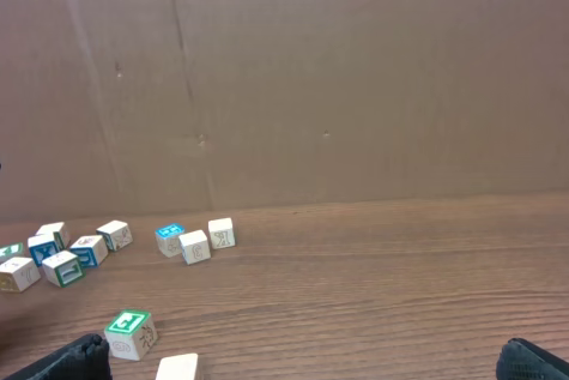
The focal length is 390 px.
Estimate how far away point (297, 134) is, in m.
0.587
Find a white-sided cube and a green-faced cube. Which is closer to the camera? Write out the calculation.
White-sided cube: at (17, 273), depth ~ 45.0 cm
Green-faced cube: at (131, 331), depth ~ 33.9 cm
Comparison: 33.9 < 45.0
Closer: green-faced cube
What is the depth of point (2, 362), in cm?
35.8
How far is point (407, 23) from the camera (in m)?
0.520
